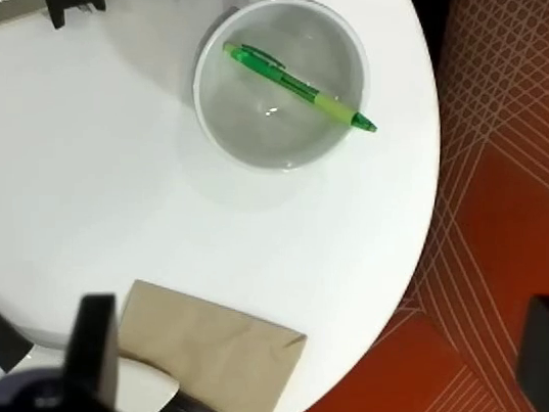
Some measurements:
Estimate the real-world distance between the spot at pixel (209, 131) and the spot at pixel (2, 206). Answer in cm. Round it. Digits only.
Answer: 19
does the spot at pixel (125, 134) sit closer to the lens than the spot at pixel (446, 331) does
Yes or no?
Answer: Yes
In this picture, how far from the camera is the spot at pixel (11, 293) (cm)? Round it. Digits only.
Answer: 63
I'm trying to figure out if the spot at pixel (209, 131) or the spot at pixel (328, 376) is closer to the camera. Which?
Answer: spot at pixel (209, 131)
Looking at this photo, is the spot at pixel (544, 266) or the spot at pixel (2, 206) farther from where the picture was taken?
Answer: spot at pixel (544, 266)
